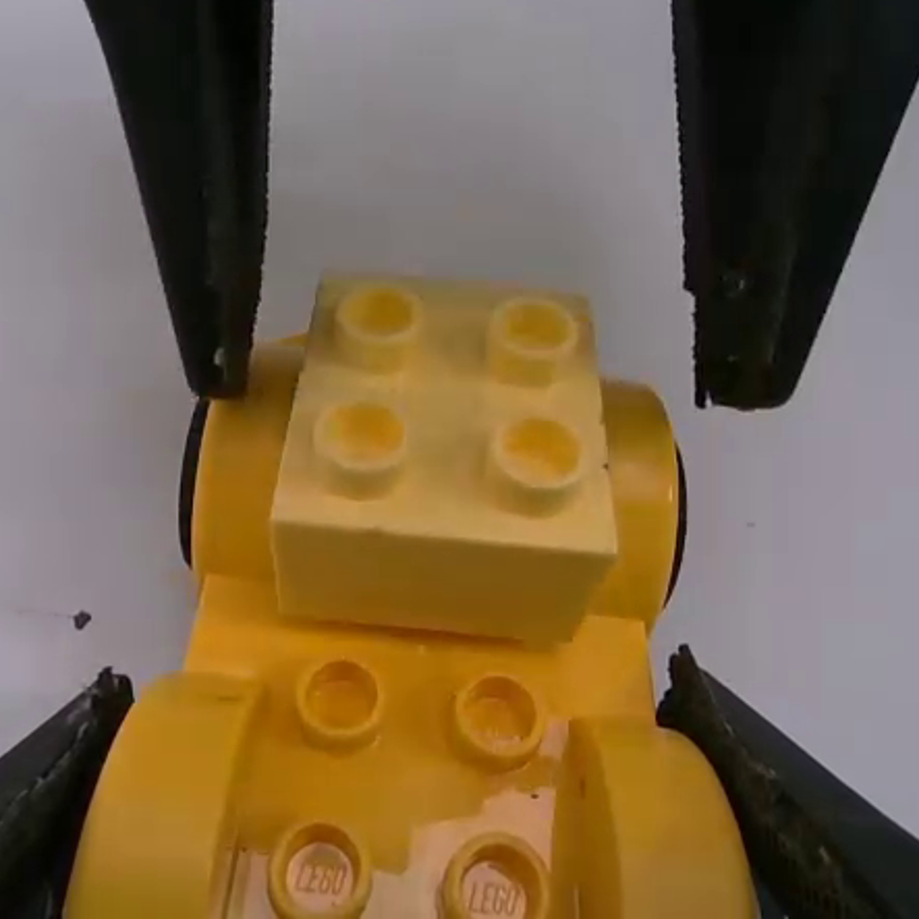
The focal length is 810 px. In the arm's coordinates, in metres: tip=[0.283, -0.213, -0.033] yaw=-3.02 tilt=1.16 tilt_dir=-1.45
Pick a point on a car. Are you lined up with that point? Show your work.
Car: pixel (471, 720)
Going straight down, the gripper lands at: (378, 722)
Offset right in the picture ~ 0.010 m
Offset up in the picture ~ -0.003 m
Picture right, in the arm's axes = (cos(yaw), sin(yaw)) = (cos(-3.02), sin(-3.02)) = (-0.993, -0.121)
Picture up, in the arm's axes = (-sin(yaw), cos(yaw)) = (0.121, -0.993)
Move = offset right * picture right + offset up * picture up = 0.010 * (-0.993, -0.121) + (-0.003) * (0.121, -0.993) = (-0.010, 0.002) m
Target = tip + move = (0.283, -0.213) + (-0.010, 0.002) = (0.273, -0.211) m
Distance to move = sqrt((-0.010)**2 + 0.002**2) = 0.010 m
Lined up (within 0.02 m)? 0.010 < 0.02, so yes
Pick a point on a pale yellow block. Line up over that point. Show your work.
Pale yellow block: pixel (444, 486)
Going straight down, the gripper lands at: (378, 722)
Offset right in the picture ~ 0.006 m
Offset up in the picture ~ 0.011 m
Picture right, in the arm's axes = (cos(yaw), sin(yaw)) = (cos(-3.02), sin(-3.02)) = (-0.993, -0.121)
Picture up, in the arm's axes = (-sin(yaw), cos(yaw)) = (0.121, -0.993)
Move = offset right * picture right + offset up * picture up = 0.006 * (-0.993, -0.121) + 0.011 * (0.121, -0.993) = (-0.005, -0.012) m
Target = tip + move = (0.283, -0.213) + (-0.005, -0.012) = (0.278, -0.225) m
Distance to move = sqrt((-0.005)**2 + (-0.012)**2) = 0.013 m
Lined up before moving (within 0.02 m)? 0.013 < 0.02, so yes
